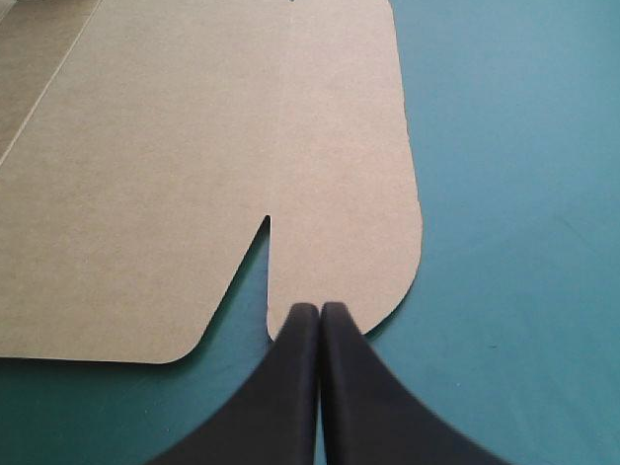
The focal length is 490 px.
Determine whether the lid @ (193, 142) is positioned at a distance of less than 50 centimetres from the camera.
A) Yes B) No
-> A
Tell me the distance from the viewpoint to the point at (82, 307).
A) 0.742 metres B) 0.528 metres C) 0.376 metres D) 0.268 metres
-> D
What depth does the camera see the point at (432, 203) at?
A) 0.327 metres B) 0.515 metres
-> A
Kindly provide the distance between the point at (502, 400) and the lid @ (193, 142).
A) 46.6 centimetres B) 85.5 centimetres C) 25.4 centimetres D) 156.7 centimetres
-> C
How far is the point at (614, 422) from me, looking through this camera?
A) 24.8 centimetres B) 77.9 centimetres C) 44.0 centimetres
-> A
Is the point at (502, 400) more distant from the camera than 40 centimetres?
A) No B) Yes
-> A
